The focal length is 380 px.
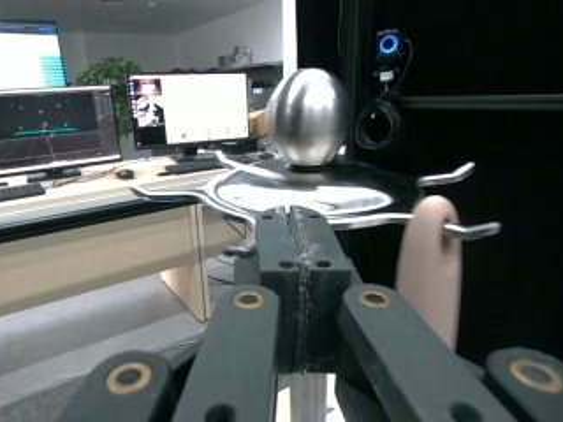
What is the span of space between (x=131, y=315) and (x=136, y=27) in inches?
160.53

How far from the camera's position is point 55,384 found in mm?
1458

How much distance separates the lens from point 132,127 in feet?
5.729

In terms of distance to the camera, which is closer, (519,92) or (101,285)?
(519,92)

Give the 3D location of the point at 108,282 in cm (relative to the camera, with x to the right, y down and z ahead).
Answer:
(-71.8, 29.5, 153.3)

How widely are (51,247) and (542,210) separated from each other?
1603 millimetres

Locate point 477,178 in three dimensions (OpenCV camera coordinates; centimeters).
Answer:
(59.5, -9.9, 120.1)

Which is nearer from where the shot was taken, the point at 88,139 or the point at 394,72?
the point at 394,72

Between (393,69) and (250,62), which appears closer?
(393,69)

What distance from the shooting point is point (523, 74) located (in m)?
1.060

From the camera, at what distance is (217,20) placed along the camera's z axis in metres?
5.390

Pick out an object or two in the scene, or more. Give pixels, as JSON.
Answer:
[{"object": "ball finial", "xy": [310, 116]}]

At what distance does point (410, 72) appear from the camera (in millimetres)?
1305

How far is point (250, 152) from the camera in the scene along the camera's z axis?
207.4 cm

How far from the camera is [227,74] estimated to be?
1913 millimetres

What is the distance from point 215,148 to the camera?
2018mm

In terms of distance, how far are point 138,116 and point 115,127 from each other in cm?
11.6

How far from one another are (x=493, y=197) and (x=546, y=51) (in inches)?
15.90
